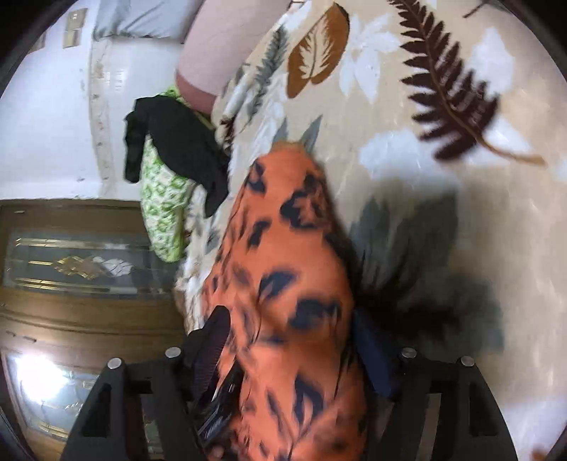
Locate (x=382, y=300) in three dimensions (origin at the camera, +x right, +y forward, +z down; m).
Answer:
(0.060, 0.124, 0.031)

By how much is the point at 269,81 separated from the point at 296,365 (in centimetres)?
36.6

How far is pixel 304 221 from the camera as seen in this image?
4.99 inches

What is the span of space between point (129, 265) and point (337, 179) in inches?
48.62

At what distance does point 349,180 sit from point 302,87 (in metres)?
0.150

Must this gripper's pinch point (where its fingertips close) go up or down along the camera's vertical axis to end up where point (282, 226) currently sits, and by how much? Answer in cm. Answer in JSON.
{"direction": "up", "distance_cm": 5.0}

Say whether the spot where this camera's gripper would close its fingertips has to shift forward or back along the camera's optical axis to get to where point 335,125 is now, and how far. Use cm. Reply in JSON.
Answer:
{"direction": "forward", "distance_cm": 3.5}

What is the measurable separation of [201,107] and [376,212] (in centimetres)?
53.1

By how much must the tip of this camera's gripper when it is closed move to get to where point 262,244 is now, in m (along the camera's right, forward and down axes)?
(-0.016, 0.005, -0.040)

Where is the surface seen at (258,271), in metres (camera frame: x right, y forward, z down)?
(-0.017, 0.131, 0.014)

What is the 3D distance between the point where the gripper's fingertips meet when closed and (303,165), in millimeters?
98

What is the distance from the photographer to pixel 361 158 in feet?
0.463

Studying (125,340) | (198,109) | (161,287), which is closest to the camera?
(198,109)

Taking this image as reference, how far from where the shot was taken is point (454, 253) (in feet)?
0.287

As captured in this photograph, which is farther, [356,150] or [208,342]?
[356,150]

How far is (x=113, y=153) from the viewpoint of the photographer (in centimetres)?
77.0

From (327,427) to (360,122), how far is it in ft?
0.657

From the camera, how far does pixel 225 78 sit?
1.177 feet

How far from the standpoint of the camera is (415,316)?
0.341 ft

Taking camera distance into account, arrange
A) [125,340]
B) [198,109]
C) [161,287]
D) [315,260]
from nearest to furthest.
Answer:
[315,260], [198,109], [125,340], [161,287]

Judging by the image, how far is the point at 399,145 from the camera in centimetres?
11.4

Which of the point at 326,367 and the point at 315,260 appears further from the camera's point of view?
the point at 315,260

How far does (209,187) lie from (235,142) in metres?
0.112

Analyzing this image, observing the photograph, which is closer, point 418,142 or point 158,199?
point 418,142

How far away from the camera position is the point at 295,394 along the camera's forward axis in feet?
0.305

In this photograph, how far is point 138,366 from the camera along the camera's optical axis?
0.063 m

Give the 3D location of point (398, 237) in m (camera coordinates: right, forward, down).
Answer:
(0.066, 0.117, -0.007)
